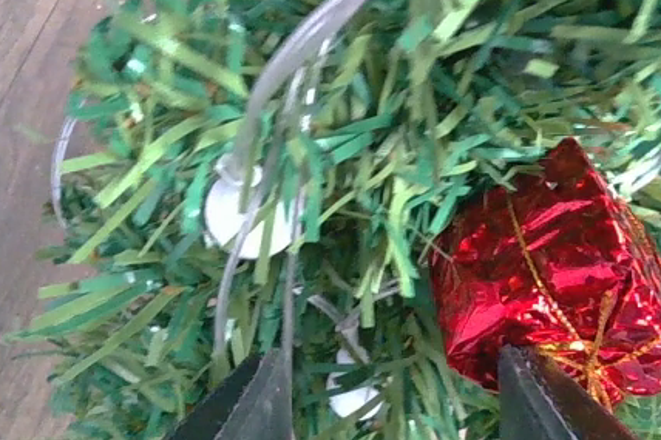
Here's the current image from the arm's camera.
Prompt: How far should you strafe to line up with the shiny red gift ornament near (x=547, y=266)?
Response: 2.3cm right

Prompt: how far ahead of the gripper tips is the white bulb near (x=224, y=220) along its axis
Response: 0.7cm

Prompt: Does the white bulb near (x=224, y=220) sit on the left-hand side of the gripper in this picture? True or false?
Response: true

